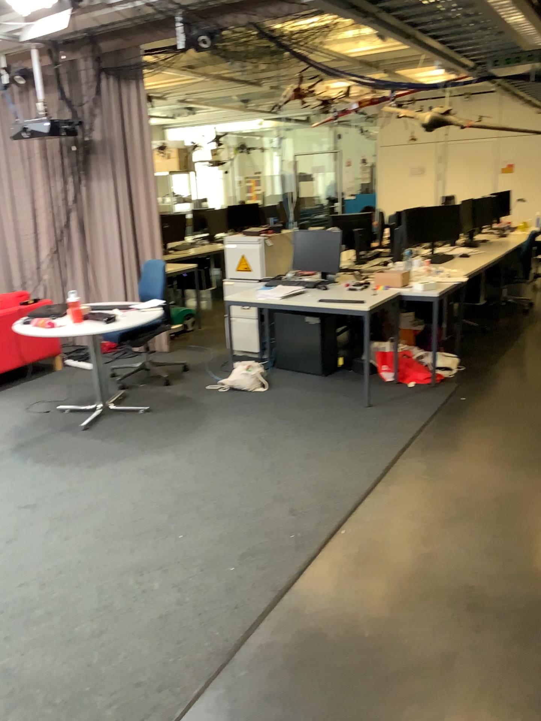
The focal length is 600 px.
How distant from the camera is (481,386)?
4.48 m

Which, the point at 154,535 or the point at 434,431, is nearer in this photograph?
the point at 154,535

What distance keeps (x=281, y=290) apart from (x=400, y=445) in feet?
5.47

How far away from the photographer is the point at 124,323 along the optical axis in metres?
3.98

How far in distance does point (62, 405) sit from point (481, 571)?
3.21 metres

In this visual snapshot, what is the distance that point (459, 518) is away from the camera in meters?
2.81

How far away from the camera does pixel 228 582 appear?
2438 millimetres

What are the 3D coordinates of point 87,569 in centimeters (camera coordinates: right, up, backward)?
(-78, -93, -257)

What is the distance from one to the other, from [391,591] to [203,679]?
80 centimetres

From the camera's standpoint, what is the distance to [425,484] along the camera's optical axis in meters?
3.12

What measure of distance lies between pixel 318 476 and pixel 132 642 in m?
1.42

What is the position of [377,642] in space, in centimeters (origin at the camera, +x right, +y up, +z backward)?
(38, -101, -209)

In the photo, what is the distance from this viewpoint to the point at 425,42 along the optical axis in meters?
2.86

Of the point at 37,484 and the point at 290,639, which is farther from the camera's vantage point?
the point at 37,484

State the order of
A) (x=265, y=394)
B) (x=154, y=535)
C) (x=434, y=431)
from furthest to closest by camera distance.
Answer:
(x=265, y=394)
(x=434, y=431)
(x=154, y=535)

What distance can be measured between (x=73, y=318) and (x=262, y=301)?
1.35m

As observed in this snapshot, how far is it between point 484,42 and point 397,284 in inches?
81.4

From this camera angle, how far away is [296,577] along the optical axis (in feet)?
8.02

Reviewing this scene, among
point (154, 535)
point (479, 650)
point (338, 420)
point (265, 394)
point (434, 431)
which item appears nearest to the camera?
point (479, 650)

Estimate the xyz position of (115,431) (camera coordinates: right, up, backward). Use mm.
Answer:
(-1025, -522, -3998)

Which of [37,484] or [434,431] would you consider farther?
[434,431]

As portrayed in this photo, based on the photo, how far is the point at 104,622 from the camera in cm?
225

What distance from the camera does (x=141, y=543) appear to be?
273 cm
